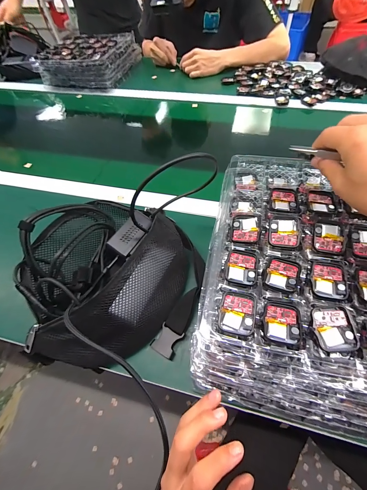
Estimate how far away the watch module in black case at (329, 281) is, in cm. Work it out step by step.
Edge pixels: (329, 264), (329, 299)
Physical size ≈ 3.9 cm
Size in pixels = 299 - 264 = 35 px
Focal length ≈ 220 px
Depth = focal length * physical size / size in pixels = 220 * 3.9 / 35 = 24.5 cm
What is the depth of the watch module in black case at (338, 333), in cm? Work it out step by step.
Edge pixels: (312, 327), (354, 328)
Physical size ≈ 4.2 cm
Size in pixels = sqrt((354 - 312)^2 + (328 - 327)^2) = 42 px
Depth = focal length * physical size / size in pixels = 220 * 4.2 / 42 = 22.0 cm
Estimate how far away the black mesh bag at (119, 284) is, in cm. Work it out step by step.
Edge pixels: (13, 276), (203, 276)
Physical size ≈ 28.9 cm
Size in pixels = 203 - 13 = 190 px
Depth = focal length * physical size / size in pixels = 220 * 28.9 / 190 = 33.5 cm
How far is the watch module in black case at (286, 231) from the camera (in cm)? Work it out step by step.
Edge pixels: (268, 232), (299, 232)
Physical size ≈ 4.0 cm
Size in pixels = 299 - 268 = 31 px
Depth = focal length * physical size / size in pixels = 220 * 4.0 / 31 = 28.4 cm
